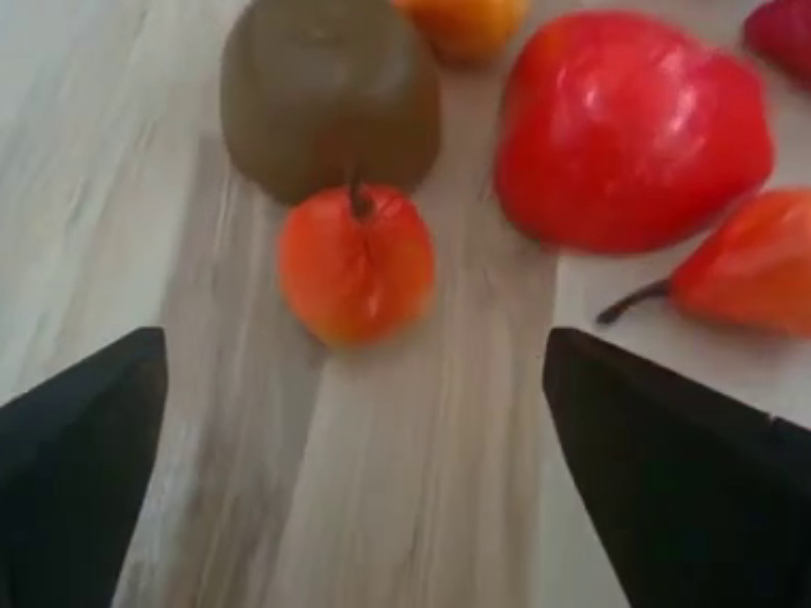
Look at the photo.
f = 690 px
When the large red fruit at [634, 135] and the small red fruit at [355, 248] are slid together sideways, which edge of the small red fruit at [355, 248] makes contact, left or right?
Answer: Right
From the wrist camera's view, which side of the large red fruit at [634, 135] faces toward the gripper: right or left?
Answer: Left
